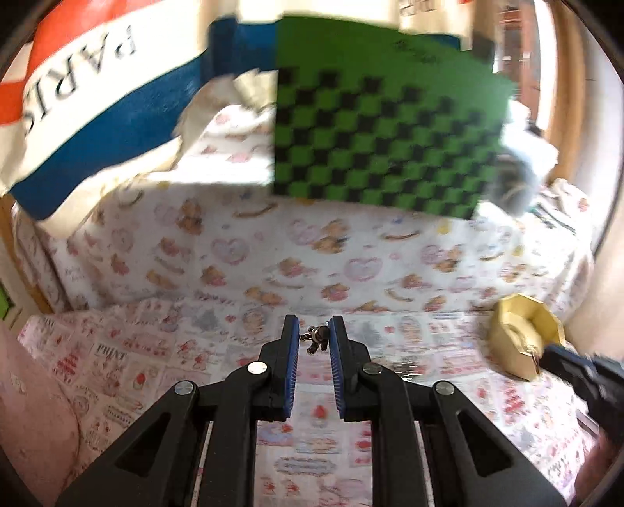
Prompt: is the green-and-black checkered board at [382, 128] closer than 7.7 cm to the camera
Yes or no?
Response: No.

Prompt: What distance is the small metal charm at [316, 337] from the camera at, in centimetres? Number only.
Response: 11.7

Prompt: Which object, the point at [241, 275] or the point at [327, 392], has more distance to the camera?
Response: point at [241, 275]

